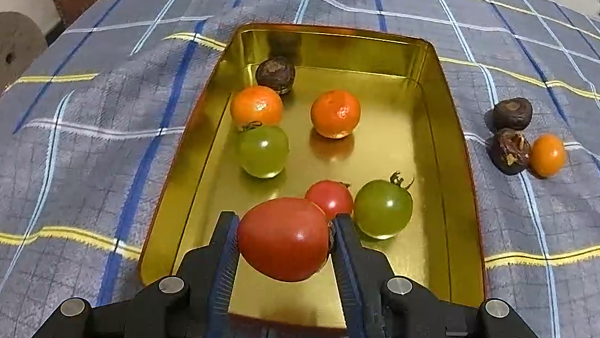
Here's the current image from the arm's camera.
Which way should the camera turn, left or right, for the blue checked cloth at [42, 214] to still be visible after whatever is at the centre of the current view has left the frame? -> left
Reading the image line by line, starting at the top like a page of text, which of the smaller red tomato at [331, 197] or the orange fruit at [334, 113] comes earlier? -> the orange fruit
